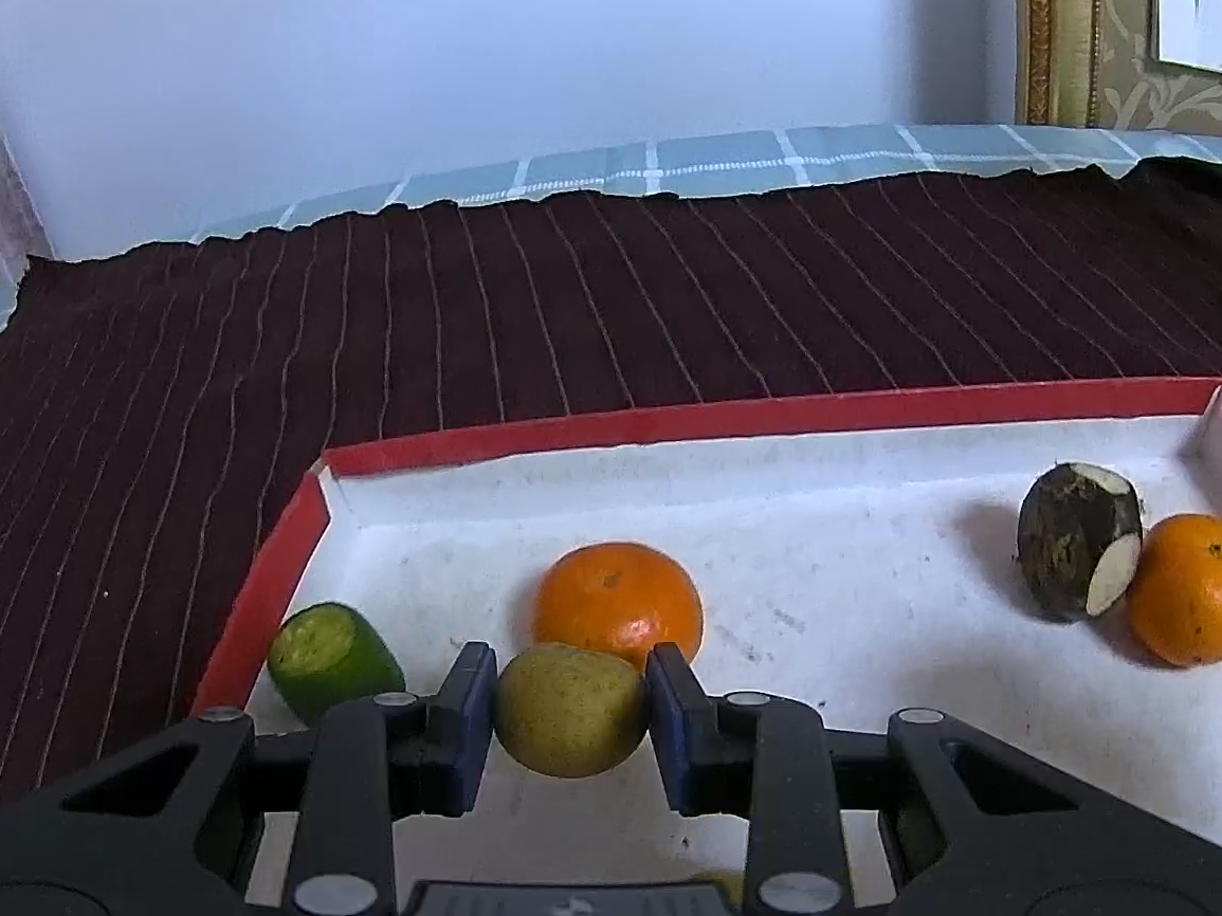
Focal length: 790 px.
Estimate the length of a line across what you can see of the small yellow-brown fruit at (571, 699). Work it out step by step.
Real size ~ 2.4 cm
Edge pixels: (571, 646), (571, 779)
Size in pixels = 779 - 646 = 133 px
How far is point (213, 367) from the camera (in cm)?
38.0
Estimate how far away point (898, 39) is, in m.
0.626
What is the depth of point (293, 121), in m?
0.789
